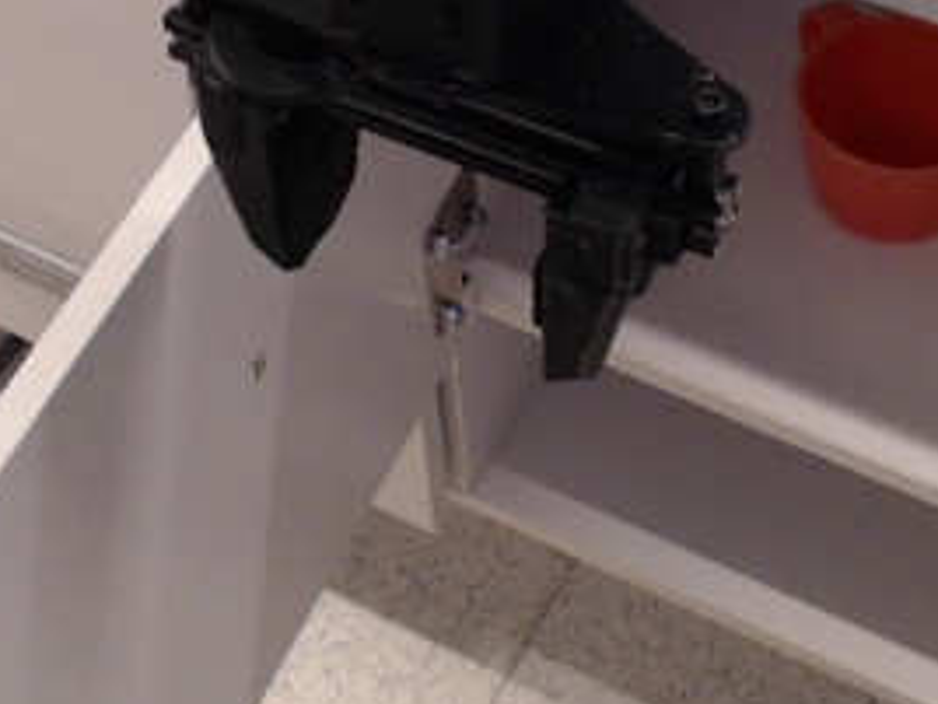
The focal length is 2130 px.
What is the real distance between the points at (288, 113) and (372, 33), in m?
0.034
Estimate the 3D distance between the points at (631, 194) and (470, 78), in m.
0.031
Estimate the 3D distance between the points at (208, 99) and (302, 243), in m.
0.043
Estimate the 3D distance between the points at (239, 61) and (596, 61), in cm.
6.1
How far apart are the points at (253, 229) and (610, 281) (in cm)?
7.3
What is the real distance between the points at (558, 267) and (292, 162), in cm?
5.5
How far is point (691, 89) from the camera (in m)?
0.325
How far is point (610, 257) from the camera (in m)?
0.332
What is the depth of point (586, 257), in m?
0.335
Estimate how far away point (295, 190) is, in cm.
37.2
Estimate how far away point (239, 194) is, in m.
0.369
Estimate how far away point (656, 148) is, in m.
0.331
